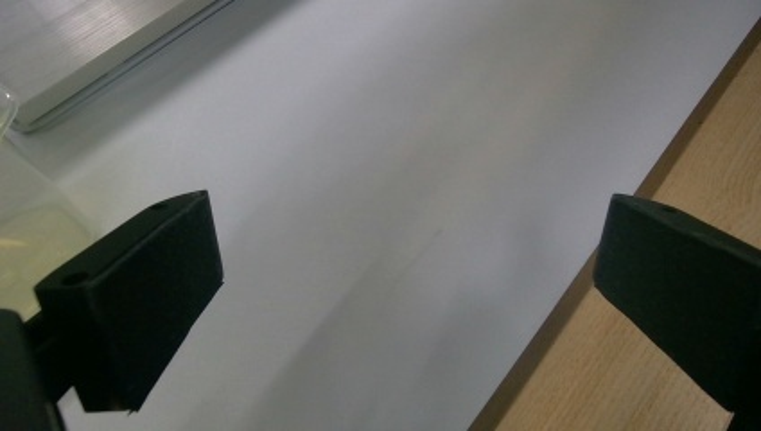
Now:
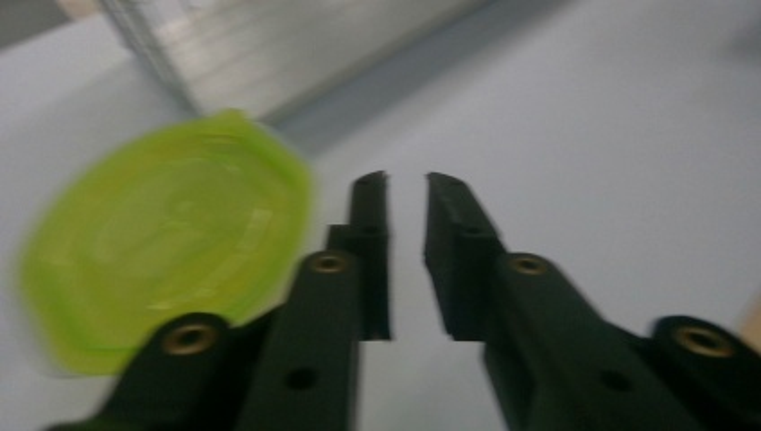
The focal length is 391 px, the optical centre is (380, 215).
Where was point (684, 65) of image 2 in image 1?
out of view
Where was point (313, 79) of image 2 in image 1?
[143, 27]
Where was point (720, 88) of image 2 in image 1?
out of view
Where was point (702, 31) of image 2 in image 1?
out of view
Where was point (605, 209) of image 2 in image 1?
[481, 114]
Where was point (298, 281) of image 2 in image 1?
on the gripper
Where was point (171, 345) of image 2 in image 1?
on the gripper
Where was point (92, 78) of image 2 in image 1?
out of view
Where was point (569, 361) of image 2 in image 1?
on the gripper
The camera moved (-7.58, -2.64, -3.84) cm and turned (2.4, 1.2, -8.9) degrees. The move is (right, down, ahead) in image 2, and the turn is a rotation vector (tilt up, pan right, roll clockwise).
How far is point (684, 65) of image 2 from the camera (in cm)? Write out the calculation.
Match in image 1: out of view, so can't triangulate
Estimated depth ≈ 27.3 cm
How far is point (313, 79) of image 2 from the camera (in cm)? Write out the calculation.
Match in image 1: (143, 27)
Lens distortion: small
Corrected for the turn = (143, 27) rotated by (-2.4, -1.2, 8.9) degrees = (167, 10)
Shift in x = 167 - 313 = -146 px
Pixels from centre = 167 - 380 = -213 px
Depth = (focal length · move right - pixels from centre · move ahead) / shift = (391 · (-7.58) - (-213) · (-3.84)) / (-146) = (-2963.78 - 817.92) / (-146) = -3781.7 / (-146) = 25.9 cm
